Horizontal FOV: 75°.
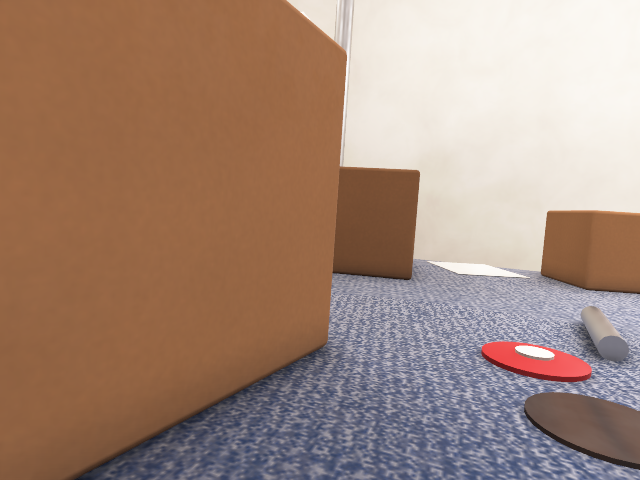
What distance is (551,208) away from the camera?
7.694ft

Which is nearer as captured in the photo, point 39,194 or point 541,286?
point 39,194

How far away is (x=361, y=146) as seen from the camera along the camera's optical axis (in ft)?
8.930

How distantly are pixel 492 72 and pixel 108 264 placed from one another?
2.667 metres

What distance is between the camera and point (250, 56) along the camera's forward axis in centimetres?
28.3

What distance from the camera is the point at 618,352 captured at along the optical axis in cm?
44.3

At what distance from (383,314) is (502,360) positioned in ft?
0.660

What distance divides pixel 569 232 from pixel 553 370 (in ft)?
2.467

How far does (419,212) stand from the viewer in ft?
8.554

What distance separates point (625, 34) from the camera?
7.176ft

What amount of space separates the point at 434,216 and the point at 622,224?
1663 mm

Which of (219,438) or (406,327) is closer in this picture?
(219,438)

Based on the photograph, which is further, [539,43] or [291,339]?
[539,43]

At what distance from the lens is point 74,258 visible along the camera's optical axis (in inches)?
7.51

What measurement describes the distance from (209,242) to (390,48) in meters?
2.702

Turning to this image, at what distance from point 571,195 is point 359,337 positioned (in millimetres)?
2304

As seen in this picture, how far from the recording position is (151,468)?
8.61 inches

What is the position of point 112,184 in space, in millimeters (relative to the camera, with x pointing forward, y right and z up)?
(204, -101, 27)

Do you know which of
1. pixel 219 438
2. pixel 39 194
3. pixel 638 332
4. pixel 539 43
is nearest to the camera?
pixel 39 194

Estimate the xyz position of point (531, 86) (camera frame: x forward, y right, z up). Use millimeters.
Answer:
(2354, 1194, 866)

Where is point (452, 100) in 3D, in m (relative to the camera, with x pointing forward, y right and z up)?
(2.509, 0.797, 0.839)

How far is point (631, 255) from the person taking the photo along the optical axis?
3.020ft

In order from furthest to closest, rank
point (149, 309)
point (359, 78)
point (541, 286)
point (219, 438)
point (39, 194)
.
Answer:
1. point (359, 78)
2. point (541, 286)
3. point (219, 438)
4. point (149, 309)
5. point (39, 194)
